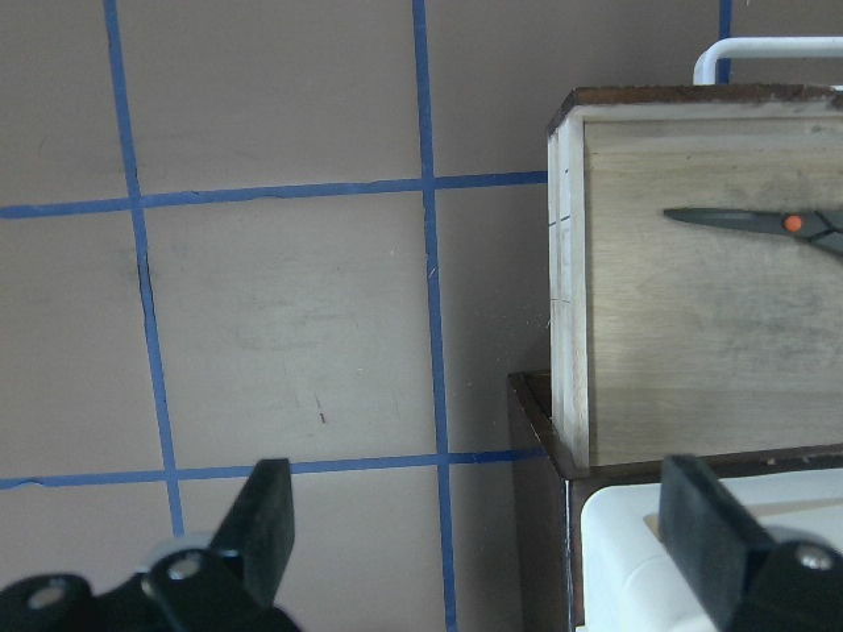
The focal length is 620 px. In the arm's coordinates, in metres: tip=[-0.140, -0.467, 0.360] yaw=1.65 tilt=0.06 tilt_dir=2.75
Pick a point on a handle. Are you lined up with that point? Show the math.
Handle: at (733, 46)
Going straight down, the gripper lands at: (445, 293)
Gap right in the picture ≈ 0.164 m
Gap up in the picture ≈ 0.157 m
Picture right, in the arm's axes = (cos(yaw), sin(yaw)) = (cos(1.65), sin(1.65)) = (-0.079, 0.997)
Picture up, in the arm's axes = (-sin(yaw), cos(yaw)) = (-0.997, -0.079)
Move = gap right × picture right + gap up × picture up = 0.164 × (-0.079, 0.997) + 0.157 × (-0.997, -0.079) = (-0.169, 0.151) m
Goal = tip + move = (-0.140, -0.467) + (-0.169, 0.151) = (-0.309, -0.316) m
Length of the move = √((-0.169)² + 0.151²) = 0.227 m
Lined up (within 0.02 m)? 0.227 ≥ 0.02, so no
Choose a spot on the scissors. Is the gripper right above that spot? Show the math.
Scissors: at (818, 229)
Going straight down, the gripper lands at: (445, 293)
Gap right in the picture ≈ 0.235 m
Gap up in the picture ≈ 0.051 m
Picture right, in the arm's axes = (cos(yaw), sin(yaw)) = (cos(1.65), sin(1.65)) = (-0.079, 0.997)
Picture up, in the arm's axes = (-sin(yaw), cos(yaw)) = (-0.997, -0.079)
Move = gap right × picture right + gap up × picture up = 0.235 × (-0.079, 0.997) + 0.051 × (-0.997, -0.079) = (-0.069, 0.230) m
Goal = tip + move = (-0.140, -0.467) + (-0.069, 0.230) = (-0.209, -0.237) m
Length of the move = √((-0.069)² + 0.230²) = 0.240 m
Lined up (within 0.02 m)? 0.240 ≥ 0.02, so no
